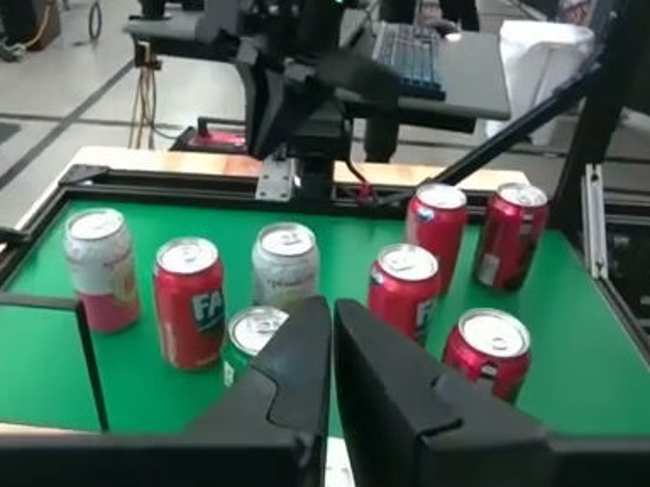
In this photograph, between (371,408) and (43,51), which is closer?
(371,408)

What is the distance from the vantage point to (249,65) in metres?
0.419

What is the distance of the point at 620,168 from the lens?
2.992 metres

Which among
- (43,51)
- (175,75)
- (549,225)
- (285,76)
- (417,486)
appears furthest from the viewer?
(43,51)

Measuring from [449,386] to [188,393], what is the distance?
483 mm

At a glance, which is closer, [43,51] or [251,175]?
[251,175]

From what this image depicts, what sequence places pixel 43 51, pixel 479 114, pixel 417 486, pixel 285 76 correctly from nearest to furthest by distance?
pixel 417 486 → pixel 285 76 → pixel 479 114 → pixel 43 51

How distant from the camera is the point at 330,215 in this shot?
2.589ft

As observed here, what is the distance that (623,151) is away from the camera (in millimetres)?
3145

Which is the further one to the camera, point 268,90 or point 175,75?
point 175,75

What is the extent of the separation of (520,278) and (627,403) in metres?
0.172

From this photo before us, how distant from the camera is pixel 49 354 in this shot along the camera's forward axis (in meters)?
0.537

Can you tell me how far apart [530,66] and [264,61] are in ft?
9.026

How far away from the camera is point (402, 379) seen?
0.072 meters

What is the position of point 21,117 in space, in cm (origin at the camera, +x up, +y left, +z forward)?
(70.6, 170.4, 291.5)

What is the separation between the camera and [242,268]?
2.217 ft

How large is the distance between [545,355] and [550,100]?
1.068 feet

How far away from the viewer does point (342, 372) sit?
0.092 metres

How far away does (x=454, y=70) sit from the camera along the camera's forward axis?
1.186 m

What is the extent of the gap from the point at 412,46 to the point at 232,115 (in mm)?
1863

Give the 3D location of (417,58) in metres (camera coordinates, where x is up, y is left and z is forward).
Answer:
(0.395, -0.194, 1.173)

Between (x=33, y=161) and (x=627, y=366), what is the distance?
104.49 inches

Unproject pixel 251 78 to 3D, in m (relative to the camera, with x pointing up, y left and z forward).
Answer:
(0.130, 0.059, 0.426)
